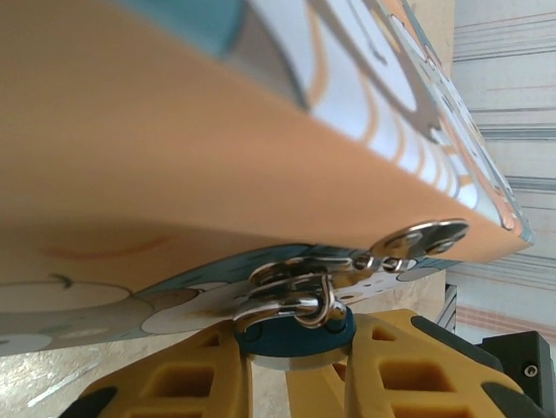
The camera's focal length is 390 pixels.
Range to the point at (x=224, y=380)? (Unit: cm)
about 7.0cm
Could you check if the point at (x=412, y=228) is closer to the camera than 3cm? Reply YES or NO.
NO
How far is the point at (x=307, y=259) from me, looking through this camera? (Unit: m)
about 0.068m
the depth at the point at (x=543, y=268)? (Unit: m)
about 0.561m
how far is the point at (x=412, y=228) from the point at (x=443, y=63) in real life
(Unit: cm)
about 48.2cm
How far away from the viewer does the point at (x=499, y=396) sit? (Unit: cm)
about 6.0cm
